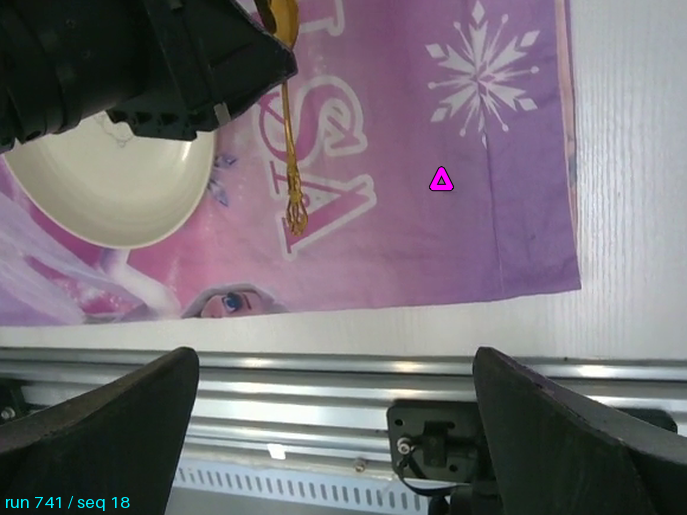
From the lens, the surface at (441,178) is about 30.0cm away.
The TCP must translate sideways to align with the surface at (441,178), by 6.6cm right.
